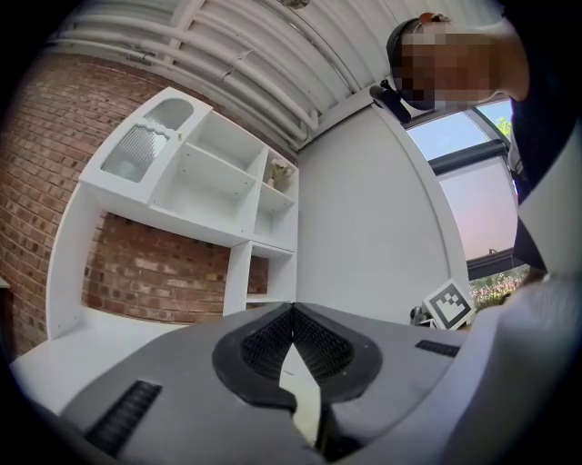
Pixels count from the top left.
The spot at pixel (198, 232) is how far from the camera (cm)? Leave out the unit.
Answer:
53.9
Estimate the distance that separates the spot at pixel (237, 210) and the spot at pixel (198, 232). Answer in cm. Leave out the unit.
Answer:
29.2
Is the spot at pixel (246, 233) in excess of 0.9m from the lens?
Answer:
no
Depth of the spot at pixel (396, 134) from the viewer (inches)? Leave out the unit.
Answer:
32.9
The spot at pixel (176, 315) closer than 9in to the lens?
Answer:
no
